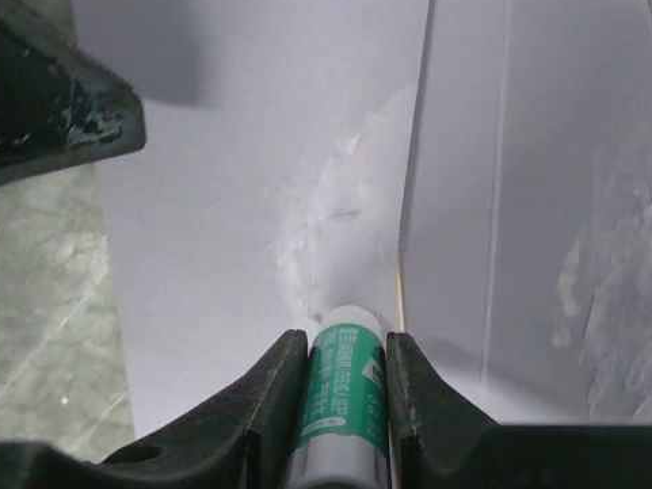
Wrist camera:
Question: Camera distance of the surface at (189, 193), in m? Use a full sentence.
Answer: The camera is separated from the surface at (189, 193) by 0.168 metres.

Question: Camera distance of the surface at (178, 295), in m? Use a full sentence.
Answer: The camera is separated from the surface at (178, 295) by 0.177 metres.

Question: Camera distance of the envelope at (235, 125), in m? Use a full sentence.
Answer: The camera is separated from the envelope at (235, 125) by 0.161 metres.

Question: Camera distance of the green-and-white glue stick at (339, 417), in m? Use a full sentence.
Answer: The camera is separated from the green-and-white glue stick at (339, 417) by 0.108 metres.

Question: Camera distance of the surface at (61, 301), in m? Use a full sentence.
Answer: The camera is separated from the surface at (61, 301) by 0.182 metres.

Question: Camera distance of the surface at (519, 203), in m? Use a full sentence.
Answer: The camera is separated from the surface at (519, 203) by 0.161 metres.

